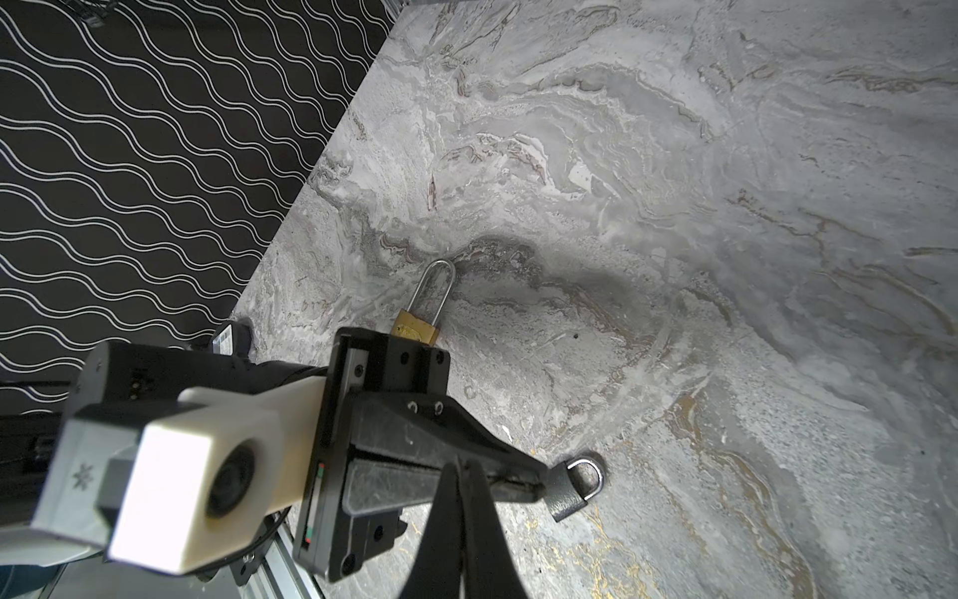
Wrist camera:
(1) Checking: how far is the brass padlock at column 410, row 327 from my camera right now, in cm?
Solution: 37.3 centimeters
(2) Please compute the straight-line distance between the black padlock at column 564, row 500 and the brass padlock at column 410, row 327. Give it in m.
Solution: 0.211 meters
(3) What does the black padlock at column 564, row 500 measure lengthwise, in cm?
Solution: 5.0 centimeters
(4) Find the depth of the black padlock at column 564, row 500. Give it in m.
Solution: 0.259 meters
